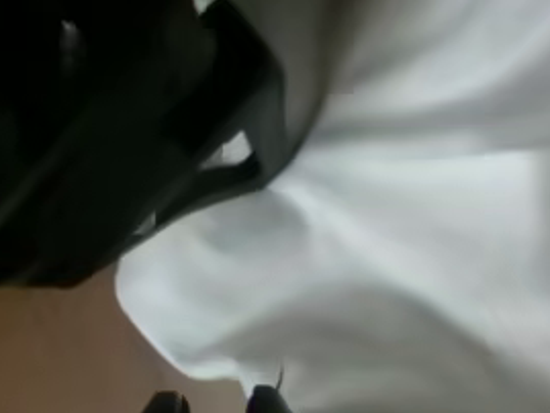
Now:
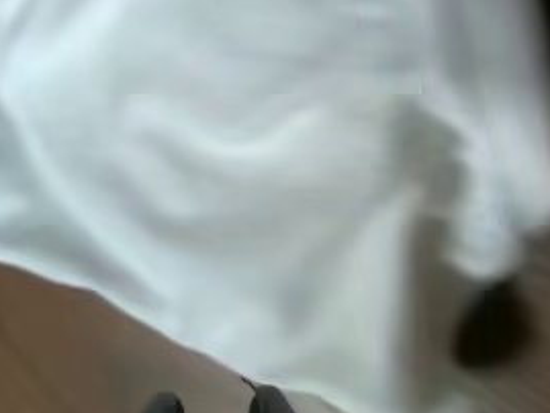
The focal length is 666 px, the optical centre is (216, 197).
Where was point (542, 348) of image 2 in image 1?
out of view
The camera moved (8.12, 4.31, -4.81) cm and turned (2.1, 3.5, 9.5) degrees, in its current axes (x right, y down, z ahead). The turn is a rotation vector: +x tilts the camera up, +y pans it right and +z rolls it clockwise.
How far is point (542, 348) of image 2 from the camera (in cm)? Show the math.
Same point in image 1: out of view, so can't triangulate
Depth ≈ 17.7 cm
